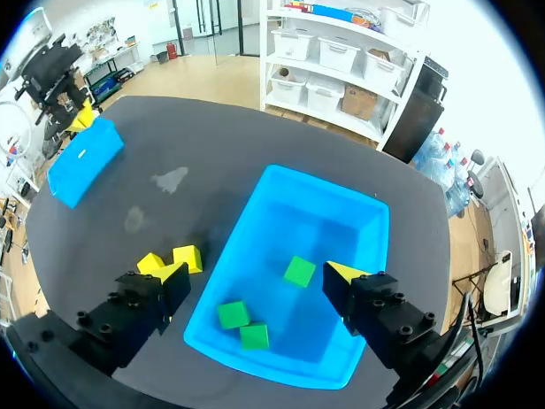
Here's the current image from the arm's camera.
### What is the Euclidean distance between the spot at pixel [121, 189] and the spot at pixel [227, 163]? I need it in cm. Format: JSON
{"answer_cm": 23.3}

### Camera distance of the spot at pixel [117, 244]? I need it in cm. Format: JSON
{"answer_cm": 23.4}

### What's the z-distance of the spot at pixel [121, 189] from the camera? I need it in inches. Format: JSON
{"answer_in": 11.4}

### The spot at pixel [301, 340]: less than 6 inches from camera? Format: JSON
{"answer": false}

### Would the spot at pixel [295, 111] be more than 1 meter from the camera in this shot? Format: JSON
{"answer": true}

